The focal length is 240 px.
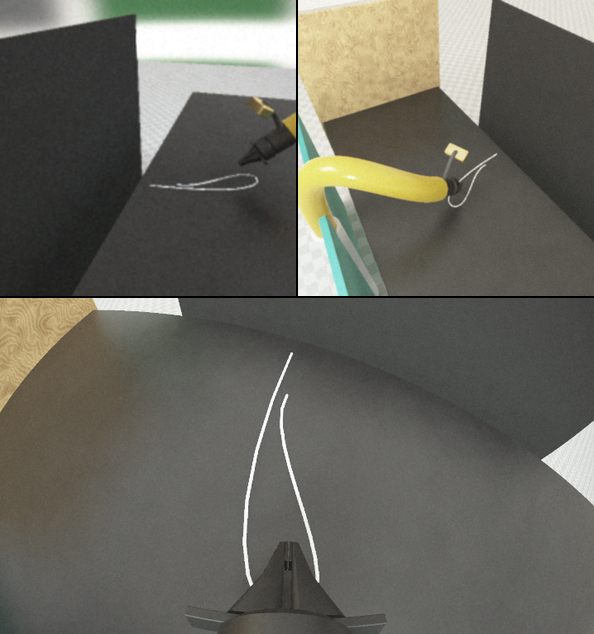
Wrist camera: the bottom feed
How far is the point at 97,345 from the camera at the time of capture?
308mm

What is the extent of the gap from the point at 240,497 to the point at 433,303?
589 millimetres

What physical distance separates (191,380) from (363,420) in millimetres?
215

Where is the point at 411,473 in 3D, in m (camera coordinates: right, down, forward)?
(0.124, 0.009, 0.245)

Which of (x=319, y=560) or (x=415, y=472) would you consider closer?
(x=319, y=560)

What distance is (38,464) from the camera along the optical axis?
0.20 metres

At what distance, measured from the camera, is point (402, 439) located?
26.2 cm

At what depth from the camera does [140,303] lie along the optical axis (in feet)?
4.96

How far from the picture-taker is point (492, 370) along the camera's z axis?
1.574 ft

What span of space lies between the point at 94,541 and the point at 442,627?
0.36 meters

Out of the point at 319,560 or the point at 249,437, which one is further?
the point at 249,437

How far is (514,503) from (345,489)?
25.3 cm

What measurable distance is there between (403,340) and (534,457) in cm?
43.5

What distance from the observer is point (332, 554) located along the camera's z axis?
20.5cm

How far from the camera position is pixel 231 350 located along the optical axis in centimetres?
30.4

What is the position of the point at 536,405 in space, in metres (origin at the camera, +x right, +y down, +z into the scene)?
(0.719, -0.173, 0.463)

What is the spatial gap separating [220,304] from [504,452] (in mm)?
844

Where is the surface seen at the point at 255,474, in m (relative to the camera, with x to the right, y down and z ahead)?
(-0.040, 0.009, 0.231)

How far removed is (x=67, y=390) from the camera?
261mm

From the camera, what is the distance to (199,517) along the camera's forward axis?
0.21 metres
